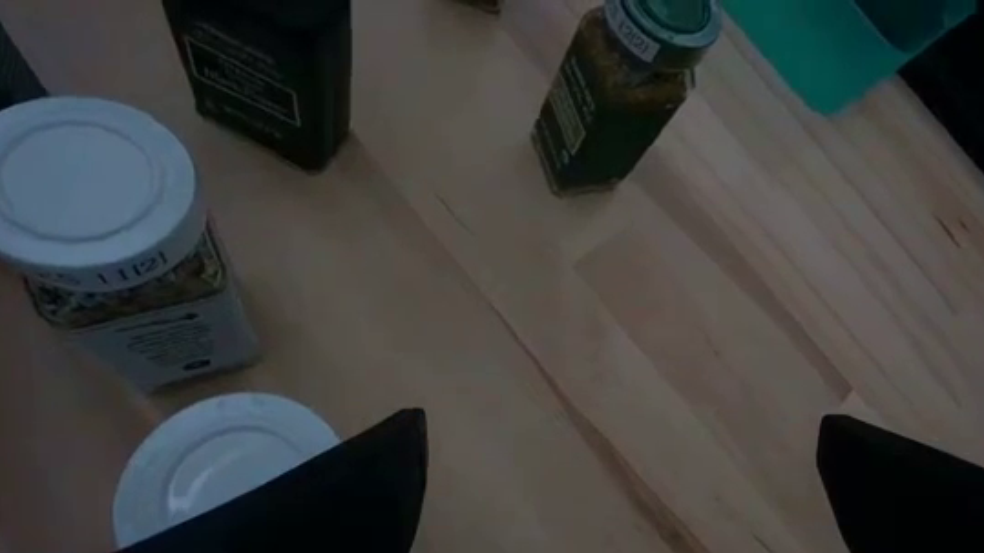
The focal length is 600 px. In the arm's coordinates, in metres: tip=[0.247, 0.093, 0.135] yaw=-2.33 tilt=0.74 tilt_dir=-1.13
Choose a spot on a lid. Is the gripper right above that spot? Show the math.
Lid: pixel (95, 210)
Where the gripper would land: (486, 483)
Error right in the picture ≈ -0.110 m
Error up in the picture ≈ 0.050 m
Picture right, in the arm's axes = (cos(yaw), sin(yaw)) = (cos(-2.33), sin(-2.33)) = (-0.688, -0.725)
Picture up, in the arm's axes = (-sin(yaw), cos(yaw)) = (0.725, -0.688)
Move = error right × picture right + error up × picture up = -0.110 × (-0.688, -0.725) + 0.050 × (0.725, -0.688) = (0.112, 0.045) m
Goal = tip + move = (0.247, 0.093) + (0.112, 0.045) = (0.359, 0.138) m
Distance to move = √(0.112² + 0.045²) = 0.121 m
Lined up (within 0.02 m)? 0.121 ≥ 0.02, so no
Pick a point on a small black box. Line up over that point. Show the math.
Small black box: pixel (263, 48)
Where the gripper would land: (486, 483)
Error right in the picture ≈ -0.096 m
Error up in the picture ≈ 0.140 m
Picture right, in the arm's axes = (cos(yaw), sin(yaw)) = (cos(-2.33), sin(-2.33)) = (-0.688, -0.725)
Picture up, in the arm's axes = (-sin(yaw), cos(yaw)) = (0.725, -0.688)
Move = error right × picture right + error up × picture up = -0.096 × (-0.688, -0.725) + 0.140 × (0.725, -0.688) = (0.168, -0.027) m
Goal = tip + move = (0.247, 0.093) + (0.168, -0.027) = (0.415, 0.066) m
Distance to move = √(0.168² + (-0.027)²) = 0.170 m
Already lined up (within 0.02 m)? 0.170 ≥ 0.02, so no
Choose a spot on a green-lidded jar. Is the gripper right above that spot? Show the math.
Green-lidded jar: pixel (623, 83)
Where the gripper would land: (486, 483)
Error right in the picture ≈ 0.034 m
Error up in the picture ≈ 0.152 m
Picture right, in the arm's axes = (cos(yaw), sin(yaw)) = (cos(-2.33), sin(-2.33)) = (-0.688, -0.725)
Picture up, in the arm's axes = (-sin(yaw), cos(yaw)) = (0.725, -0.688)
Move = error right × picture right + error up × picture up = 0.034 × (-0.688, -0.725) + 0.152 × (0.725, -0.688) = (0.087, -0.129) m
Goal = tip + move = (0.247, 0.093) + (0.087, -0.129) = (0.334, -0.036) m
Distance to move = √(0.087² + (-0.129)²) = 0.156 m
Lined up (within 0.02 m)? 0.156 ≥ 0.02, so no
